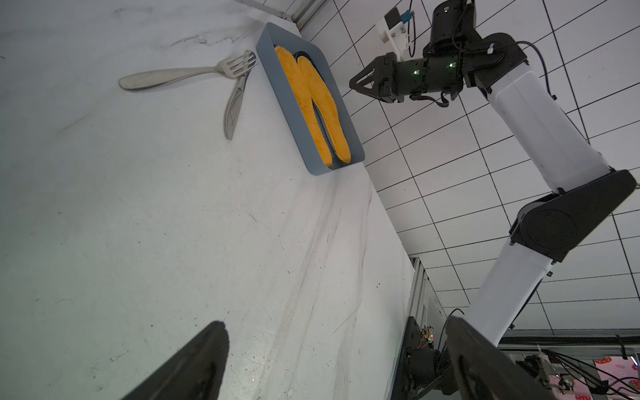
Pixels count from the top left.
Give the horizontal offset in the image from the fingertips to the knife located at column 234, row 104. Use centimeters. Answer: left by 14.0 centimeters
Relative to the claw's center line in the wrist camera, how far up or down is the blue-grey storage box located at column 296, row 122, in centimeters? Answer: up by 2.4 centimeters
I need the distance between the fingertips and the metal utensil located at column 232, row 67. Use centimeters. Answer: ~37.7 centimeters
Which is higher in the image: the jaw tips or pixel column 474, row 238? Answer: pixel column 474, row 238
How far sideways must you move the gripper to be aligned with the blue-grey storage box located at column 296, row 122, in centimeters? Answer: left by 5.9 centimeters
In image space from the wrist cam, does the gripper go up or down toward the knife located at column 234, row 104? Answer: up
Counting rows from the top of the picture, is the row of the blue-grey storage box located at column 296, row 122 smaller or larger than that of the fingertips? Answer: smaller
